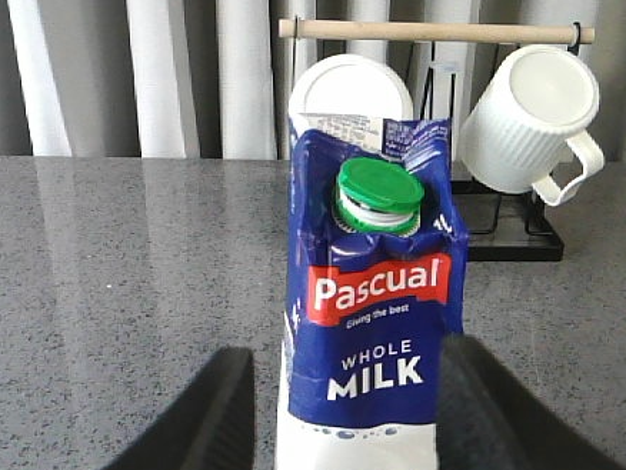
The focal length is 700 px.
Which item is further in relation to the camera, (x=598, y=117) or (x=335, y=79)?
(x=598, y=117)

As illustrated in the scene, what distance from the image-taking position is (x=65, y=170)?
69.7 centimetres

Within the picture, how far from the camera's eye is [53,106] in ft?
2.278

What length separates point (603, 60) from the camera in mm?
733

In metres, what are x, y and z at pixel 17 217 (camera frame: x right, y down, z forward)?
(-0.247, -0.015, 0.612)

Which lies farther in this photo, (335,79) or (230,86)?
(230,86)

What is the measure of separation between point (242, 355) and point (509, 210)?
55.5cm

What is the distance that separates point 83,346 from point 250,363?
1.253 ft

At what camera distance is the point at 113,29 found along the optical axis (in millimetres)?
700

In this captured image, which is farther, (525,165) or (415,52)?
(415,52)

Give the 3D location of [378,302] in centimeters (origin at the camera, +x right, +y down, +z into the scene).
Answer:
(2.2, 2.3, 23.5)

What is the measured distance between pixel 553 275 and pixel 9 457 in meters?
0.393

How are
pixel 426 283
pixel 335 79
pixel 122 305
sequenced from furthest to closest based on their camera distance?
pixel 122 305 > pixel 335 79 > pixel 426 283

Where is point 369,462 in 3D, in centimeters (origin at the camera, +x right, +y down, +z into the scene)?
(2.1, 8.3, 25.9)

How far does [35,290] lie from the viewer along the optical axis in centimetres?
51.7

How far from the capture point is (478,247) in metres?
0.555

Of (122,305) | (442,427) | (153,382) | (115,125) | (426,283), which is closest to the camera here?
(442,427)

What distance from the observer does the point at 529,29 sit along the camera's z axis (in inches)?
20.65

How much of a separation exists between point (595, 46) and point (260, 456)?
570mm

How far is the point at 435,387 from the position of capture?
249 millimetres

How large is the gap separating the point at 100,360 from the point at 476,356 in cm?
38.5

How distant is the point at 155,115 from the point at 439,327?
52.9cm

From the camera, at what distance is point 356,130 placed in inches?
10.42
